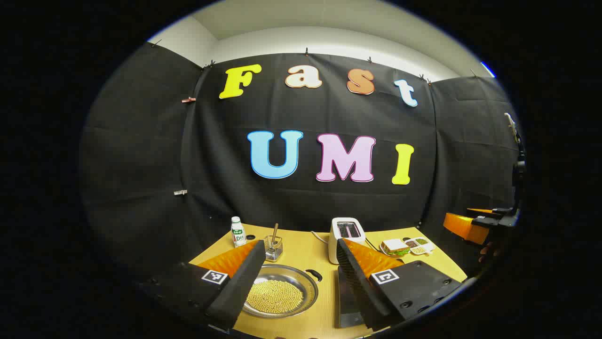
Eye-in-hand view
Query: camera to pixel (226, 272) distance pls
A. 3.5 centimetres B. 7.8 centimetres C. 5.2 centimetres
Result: B
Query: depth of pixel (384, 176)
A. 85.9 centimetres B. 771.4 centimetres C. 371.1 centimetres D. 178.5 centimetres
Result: A
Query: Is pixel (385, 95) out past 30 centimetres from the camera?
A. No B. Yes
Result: B
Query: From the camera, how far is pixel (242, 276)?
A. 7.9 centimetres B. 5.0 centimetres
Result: A
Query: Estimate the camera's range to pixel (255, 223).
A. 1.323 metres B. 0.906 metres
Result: B
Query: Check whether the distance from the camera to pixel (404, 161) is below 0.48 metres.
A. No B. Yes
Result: A
